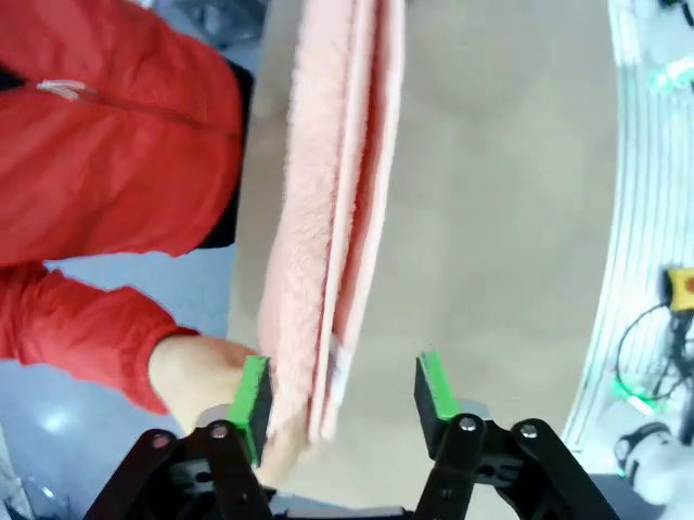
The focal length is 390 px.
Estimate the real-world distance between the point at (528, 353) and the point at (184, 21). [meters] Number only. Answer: 1.974
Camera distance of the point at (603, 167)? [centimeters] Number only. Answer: 50.9
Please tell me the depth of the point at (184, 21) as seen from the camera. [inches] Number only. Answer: 60.8
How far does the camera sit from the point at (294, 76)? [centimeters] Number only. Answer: 59.0
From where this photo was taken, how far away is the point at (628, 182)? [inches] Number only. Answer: 24.5
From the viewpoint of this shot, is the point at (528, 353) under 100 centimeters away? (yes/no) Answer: yes
